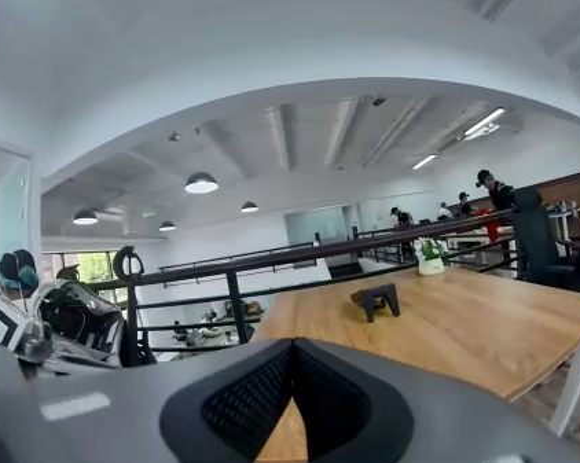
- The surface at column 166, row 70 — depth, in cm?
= 135.3
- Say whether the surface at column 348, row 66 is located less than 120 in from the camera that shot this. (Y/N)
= Y
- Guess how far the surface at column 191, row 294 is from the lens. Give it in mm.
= 5834
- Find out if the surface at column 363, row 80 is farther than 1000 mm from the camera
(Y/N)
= Y
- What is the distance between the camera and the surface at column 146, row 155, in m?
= 3.883
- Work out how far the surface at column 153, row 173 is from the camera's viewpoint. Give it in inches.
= 182.1
